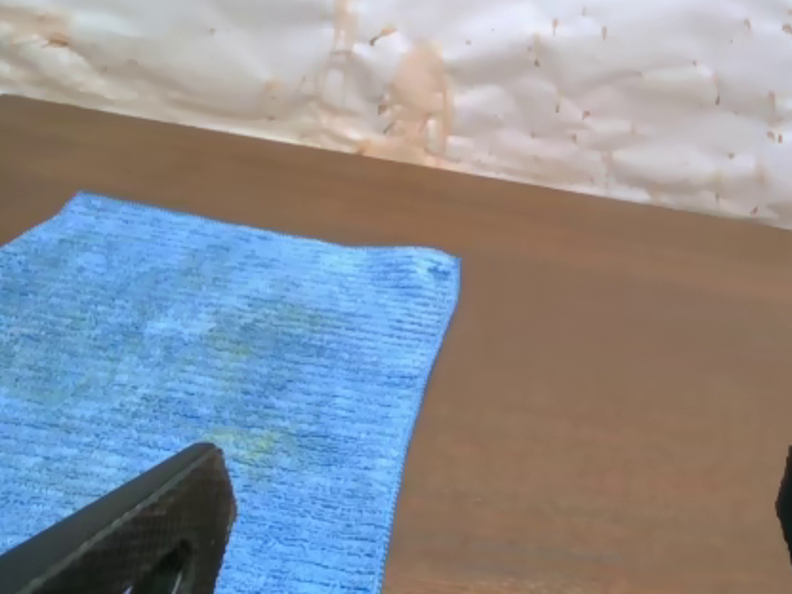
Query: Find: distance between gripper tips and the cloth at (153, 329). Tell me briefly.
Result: Something like 13.0 inches.
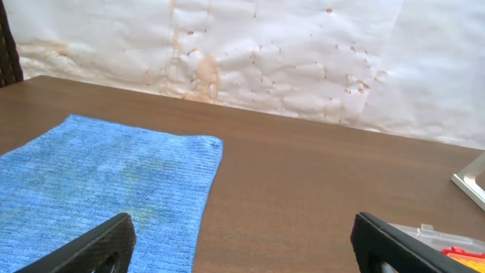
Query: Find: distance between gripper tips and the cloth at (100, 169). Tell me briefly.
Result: Something like 12.9 inches.
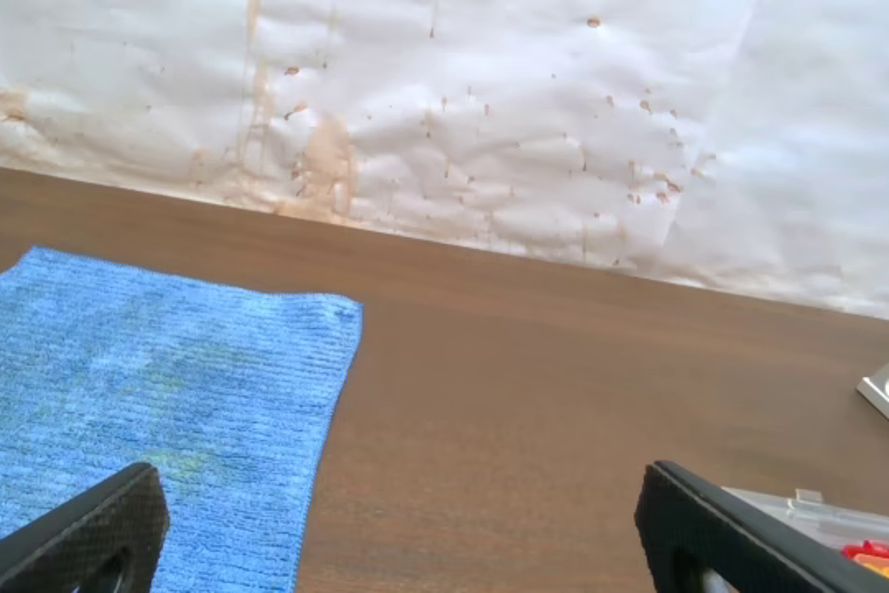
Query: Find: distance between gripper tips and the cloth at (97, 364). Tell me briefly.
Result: Something like 13.0 inches.
